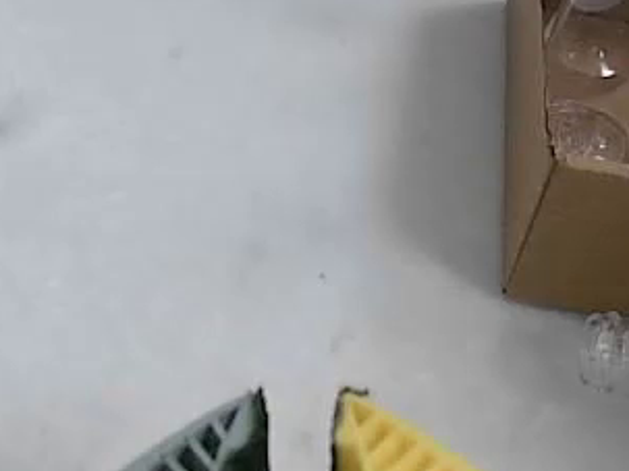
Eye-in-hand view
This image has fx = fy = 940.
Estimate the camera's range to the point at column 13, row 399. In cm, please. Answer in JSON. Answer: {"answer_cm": 22.0}
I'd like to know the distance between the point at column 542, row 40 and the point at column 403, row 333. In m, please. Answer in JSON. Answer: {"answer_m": 0.089}
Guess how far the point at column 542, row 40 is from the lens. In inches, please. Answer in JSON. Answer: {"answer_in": 10.1}
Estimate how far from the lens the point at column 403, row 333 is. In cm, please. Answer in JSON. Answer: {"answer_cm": 24.3}
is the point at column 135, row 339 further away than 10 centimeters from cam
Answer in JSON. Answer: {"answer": true}
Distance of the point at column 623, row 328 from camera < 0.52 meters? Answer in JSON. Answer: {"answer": true}
